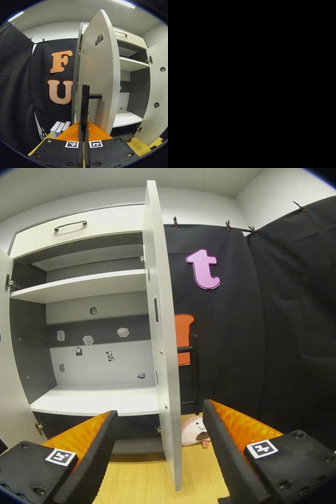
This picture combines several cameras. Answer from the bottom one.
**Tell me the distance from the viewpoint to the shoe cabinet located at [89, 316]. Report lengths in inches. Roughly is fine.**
27

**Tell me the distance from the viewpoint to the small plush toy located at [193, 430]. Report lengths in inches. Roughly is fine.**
26

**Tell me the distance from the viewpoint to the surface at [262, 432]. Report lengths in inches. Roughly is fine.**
3

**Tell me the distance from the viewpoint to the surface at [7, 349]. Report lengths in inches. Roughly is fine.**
14

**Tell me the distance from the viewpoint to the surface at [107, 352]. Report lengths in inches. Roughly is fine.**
29

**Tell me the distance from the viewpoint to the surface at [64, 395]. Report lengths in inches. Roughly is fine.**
23

